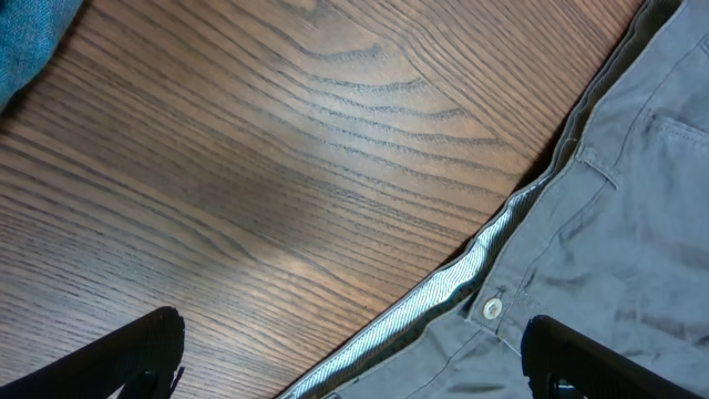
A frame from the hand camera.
the grey shorts near (x=589, y=253) vs the blue denim near (x=36, y=20) nearest fingers	The blue denim
